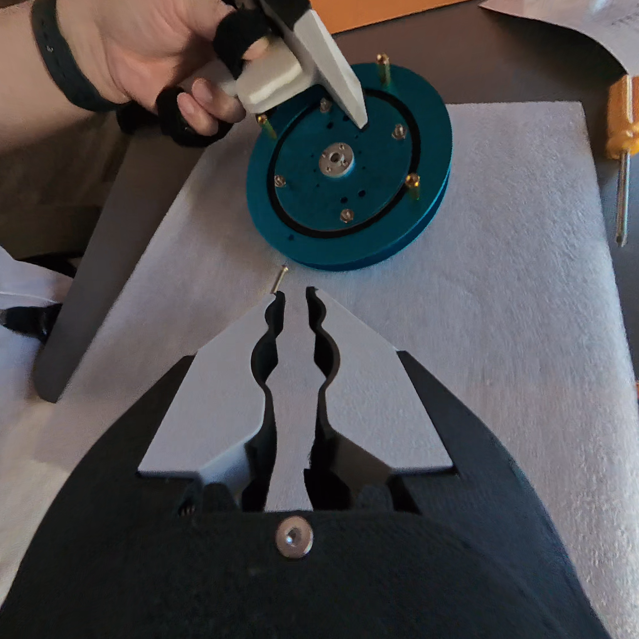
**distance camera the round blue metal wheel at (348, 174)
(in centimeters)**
18.0 cm

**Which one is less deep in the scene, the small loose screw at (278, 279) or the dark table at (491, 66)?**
the small loose screw

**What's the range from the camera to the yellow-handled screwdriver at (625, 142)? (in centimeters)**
19.9 cm

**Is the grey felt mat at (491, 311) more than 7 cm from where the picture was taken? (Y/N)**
Y

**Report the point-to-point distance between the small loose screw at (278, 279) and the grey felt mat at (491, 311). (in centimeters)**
11.9 cm

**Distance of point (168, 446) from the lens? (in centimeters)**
6.6 cm

